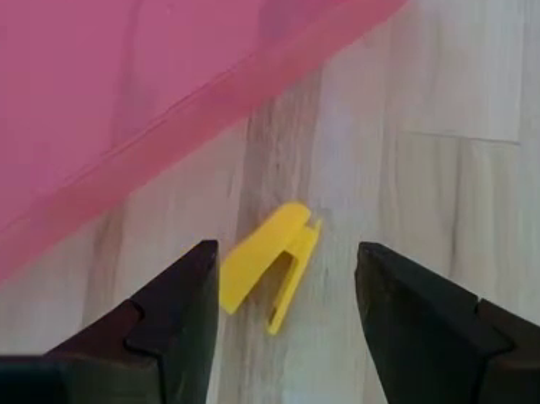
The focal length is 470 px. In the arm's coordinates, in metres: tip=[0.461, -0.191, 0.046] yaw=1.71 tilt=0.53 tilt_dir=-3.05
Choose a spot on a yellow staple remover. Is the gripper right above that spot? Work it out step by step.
Yellow staple remover: at (268, 260)
Spot straight below the gripper: (272, 256)
Error right in the image: about -0.002 m
Error up in the image: about -0.001 m
Image right, in the arm's axes = (cos(yaw), sin(yaw)) = (cos(1.71), sin(1.71)) = (-0.139, 0.990)
Image up, in the arm's axes = (-sin(yaw), cos(yaw)) = (-0.990, -0.139)
Move = error right * image right + error up * image up = -0.002 * (-0.139, 0.990) + (-0.001) * (-0.990, -0.139) = (0.001, -0.002) m
Goal = tip + move = (0.461, -0.191) + (0.001, -0.002) = (0.462, -0.193) m
Distance to move = sqrt(0.001^2 + (-0.002)^2) = 0.002 m
Lined up (within 0.02 m)? 0.002 < 0.02, so yes
